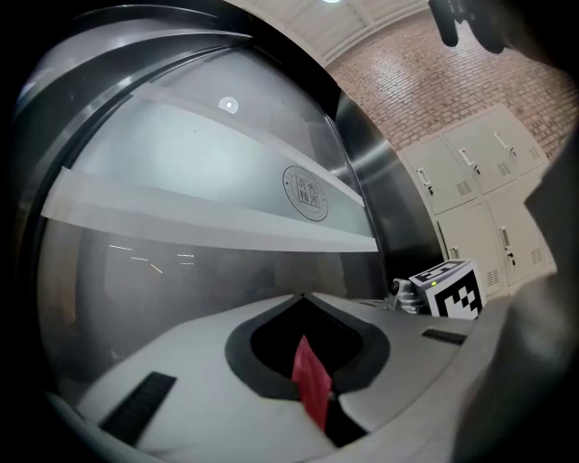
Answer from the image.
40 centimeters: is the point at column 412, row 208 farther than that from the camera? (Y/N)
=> Y.
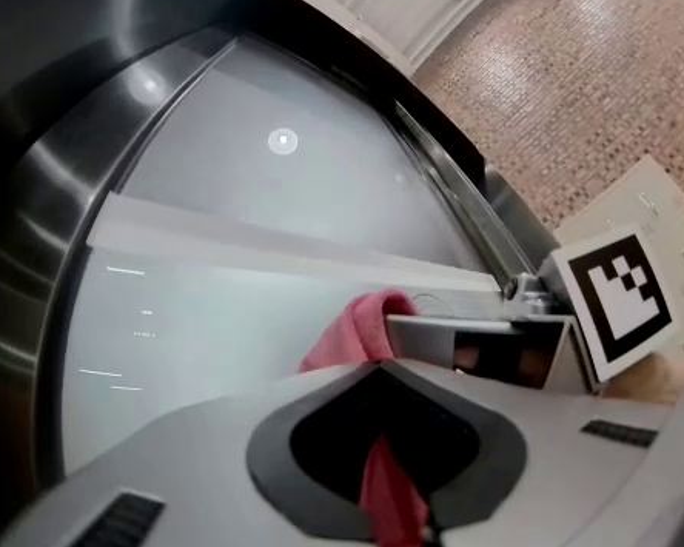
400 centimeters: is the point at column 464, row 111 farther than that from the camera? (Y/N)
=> N.
